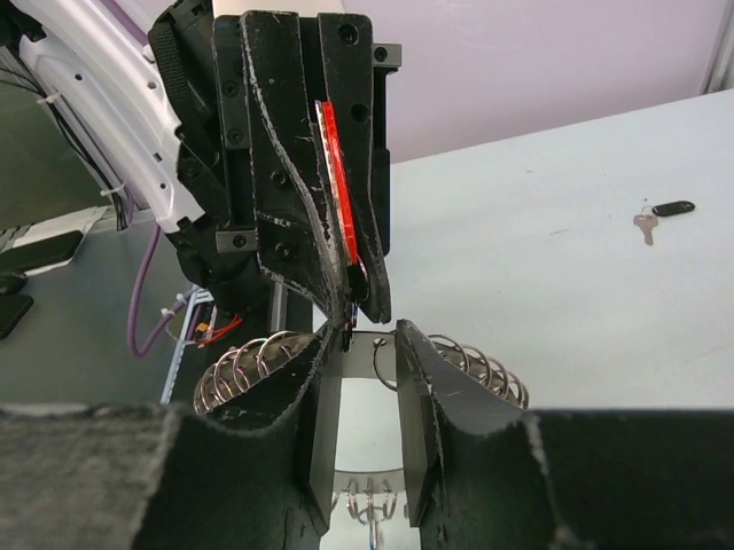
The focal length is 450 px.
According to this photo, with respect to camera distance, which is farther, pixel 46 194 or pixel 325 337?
pixel 46 194

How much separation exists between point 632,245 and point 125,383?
0.604m

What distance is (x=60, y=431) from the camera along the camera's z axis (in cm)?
3.3

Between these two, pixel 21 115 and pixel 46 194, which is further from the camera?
pixel 46 194

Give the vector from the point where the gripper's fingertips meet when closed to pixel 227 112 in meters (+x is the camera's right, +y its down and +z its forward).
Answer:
(-0.057, -0.084, 0.032)

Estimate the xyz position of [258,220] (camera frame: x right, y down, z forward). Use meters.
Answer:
(-0.046, -0.023, 0.182)

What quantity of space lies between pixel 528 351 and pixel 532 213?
21.5 centimetres

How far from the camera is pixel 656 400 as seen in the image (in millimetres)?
383

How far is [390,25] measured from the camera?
2.105 feet

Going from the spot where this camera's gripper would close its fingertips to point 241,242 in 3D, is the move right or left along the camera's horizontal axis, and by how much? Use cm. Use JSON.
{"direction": "left", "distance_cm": 5.8}

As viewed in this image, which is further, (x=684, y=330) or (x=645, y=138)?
(x=645, y=138)

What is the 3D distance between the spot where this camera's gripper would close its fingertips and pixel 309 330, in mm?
382

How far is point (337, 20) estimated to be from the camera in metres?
0.171

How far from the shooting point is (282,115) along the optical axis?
0.162 meters

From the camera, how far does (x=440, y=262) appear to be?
0.551 meters

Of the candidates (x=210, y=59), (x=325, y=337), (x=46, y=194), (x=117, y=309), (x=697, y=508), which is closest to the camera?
(x=697, y=508)

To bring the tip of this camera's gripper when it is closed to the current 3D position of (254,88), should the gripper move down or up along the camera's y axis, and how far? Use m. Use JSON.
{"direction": "up", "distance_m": 0.087}

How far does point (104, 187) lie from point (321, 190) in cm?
74.6

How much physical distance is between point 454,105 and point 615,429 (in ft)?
2.507

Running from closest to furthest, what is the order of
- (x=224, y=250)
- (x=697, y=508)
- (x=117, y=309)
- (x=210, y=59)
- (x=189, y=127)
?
(x=697, y=508) < (x=224, y=250) < (x=210, y=59) < (x=189, y=127) < (x=117, y=309)

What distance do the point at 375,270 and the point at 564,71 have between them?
2.375ft

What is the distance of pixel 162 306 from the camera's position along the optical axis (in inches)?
23.54

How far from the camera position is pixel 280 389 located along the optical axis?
0.286 ft

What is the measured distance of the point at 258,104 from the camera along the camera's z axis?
0.544 ft

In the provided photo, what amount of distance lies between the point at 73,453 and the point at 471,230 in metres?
0.573

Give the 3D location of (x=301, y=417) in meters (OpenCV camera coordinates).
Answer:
(-0.011, 0.022, 0.072)

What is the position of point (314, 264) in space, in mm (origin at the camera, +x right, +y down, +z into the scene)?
(-21, -5, 166)
